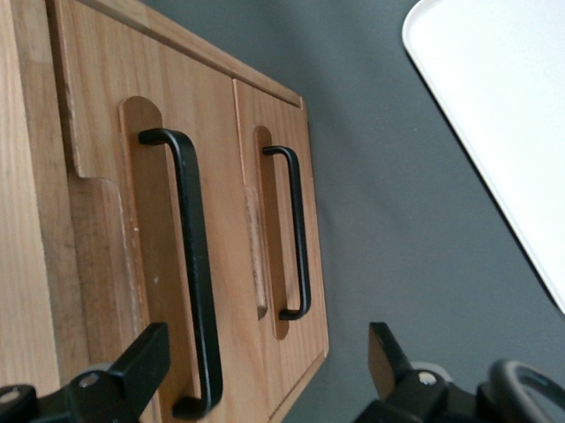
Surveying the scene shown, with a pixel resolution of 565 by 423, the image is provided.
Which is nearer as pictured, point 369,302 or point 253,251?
point 253,251

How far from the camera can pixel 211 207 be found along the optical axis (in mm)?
238

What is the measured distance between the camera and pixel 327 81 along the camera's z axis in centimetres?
42.3

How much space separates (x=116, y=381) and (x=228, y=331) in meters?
0.142

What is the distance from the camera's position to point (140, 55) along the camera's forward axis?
19.4 cm

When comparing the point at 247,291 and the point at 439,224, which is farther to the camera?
the point at 439,224

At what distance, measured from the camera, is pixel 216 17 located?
480mm

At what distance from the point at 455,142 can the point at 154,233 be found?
1.074 ft

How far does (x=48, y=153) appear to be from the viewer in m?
0.147

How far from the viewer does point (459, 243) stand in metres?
0.376

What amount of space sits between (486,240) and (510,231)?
2.4 centimetres

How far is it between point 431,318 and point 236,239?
267 millimetres

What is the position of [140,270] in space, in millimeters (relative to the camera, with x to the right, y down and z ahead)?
(-77, 31, 180)

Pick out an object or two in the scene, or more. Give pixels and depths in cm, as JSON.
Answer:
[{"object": "black handle", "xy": [196, 273], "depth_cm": 18.1}]

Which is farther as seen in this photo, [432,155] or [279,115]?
[432,155]

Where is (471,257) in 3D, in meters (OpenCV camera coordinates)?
(0.204, 0.050, 0.372)

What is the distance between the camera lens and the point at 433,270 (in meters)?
0.390

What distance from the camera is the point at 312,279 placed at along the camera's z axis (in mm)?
404
